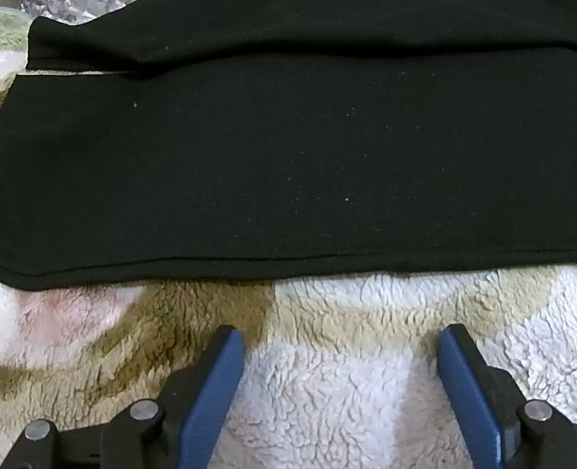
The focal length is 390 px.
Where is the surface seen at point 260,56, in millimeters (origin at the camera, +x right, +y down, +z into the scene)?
(-19, -104, 211)

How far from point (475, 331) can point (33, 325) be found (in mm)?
165

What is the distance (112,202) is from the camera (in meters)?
0.152

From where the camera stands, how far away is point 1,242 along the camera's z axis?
14.6 centimetres

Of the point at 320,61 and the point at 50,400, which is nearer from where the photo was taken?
the point at 50,400

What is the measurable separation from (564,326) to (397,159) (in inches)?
3.64

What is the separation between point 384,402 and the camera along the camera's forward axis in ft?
0.329

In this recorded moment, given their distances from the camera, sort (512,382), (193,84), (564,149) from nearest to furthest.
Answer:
(512,382), (564,149), (193,84)

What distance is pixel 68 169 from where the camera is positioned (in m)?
0.165

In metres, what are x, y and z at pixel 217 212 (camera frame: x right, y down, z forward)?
(-0.027, -0.008, 0.145)

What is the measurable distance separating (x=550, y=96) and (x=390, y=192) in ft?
0.406

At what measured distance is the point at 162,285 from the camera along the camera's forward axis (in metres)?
0.133

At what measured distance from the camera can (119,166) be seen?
6.42 inches

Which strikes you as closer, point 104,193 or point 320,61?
point 104,193

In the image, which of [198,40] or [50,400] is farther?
[198,40]

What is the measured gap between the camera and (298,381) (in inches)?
4.23

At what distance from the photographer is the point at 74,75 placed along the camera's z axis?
8.57 inches

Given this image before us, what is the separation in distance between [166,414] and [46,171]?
14.5cm

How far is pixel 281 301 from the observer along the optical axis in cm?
12.3

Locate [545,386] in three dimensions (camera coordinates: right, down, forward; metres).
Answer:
(0.077, 0.048, 0.094)

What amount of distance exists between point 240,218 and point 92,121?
11.0 cm

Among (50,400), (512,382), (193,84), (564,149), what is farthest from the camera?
(193,84)

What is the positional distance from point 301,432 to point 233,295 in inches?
1.96
